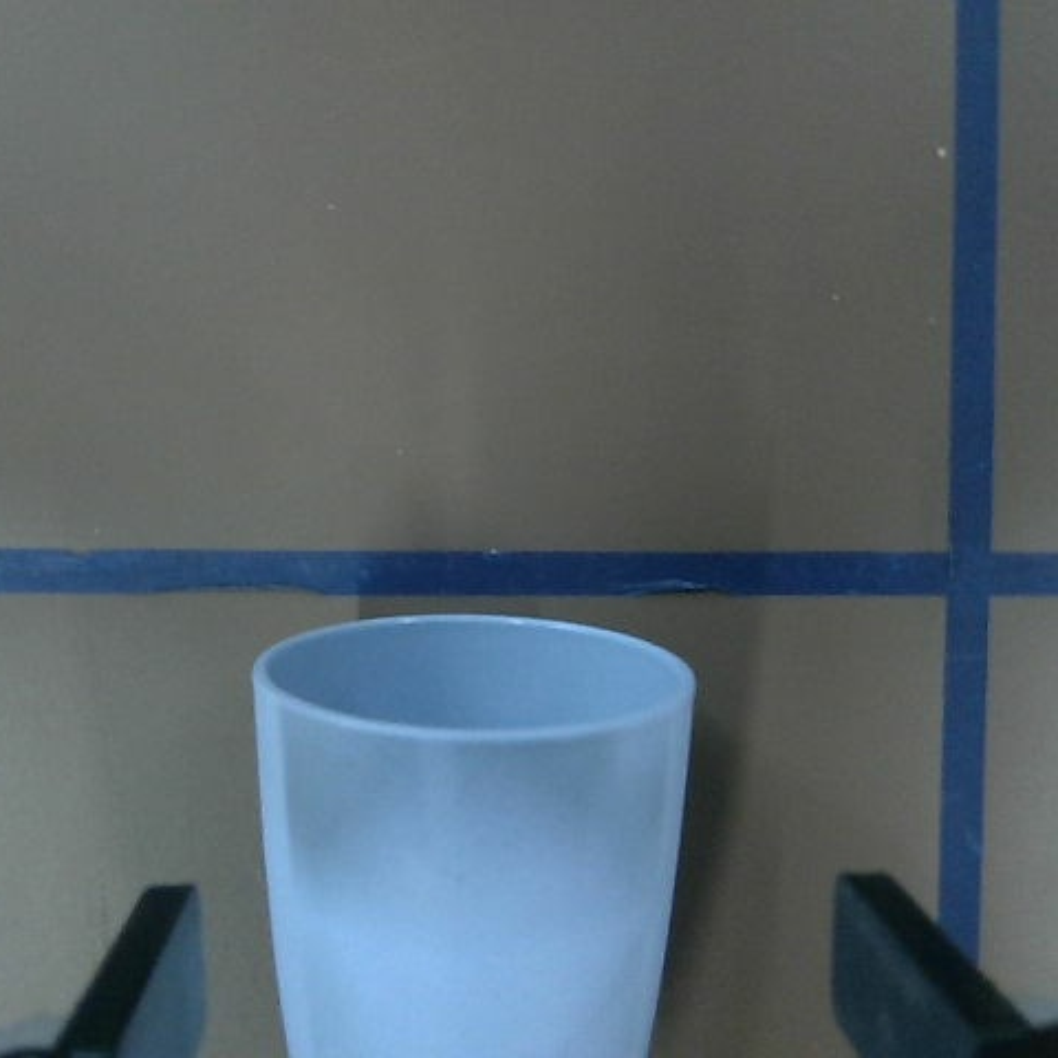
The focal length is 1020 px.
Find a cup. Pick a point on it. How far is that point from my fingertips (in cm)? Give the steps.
Where the fingertips would meet: pixel (510, 901), depth ≈ 16.0 cm
Cup: pixel (470, 772), depth ≈ 15.3 cm
Ahead = object depth - fingertip depth = 15.3 - 16.0 = -0.7 cm
Right of the fingertips ≈ -0.7 cm
Down from the fingertips ≈ -2.2 cm
Distance = sqrt(ahead^2 + right^2 + down^2) = sqrt((-0.7)^2 + (-0.7)^2 + (-2.2)^2) = 2.4 cm
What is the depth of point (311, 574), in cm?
22.3
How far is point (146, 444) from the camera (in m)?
0.220
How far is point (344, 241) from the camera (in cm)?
22.0
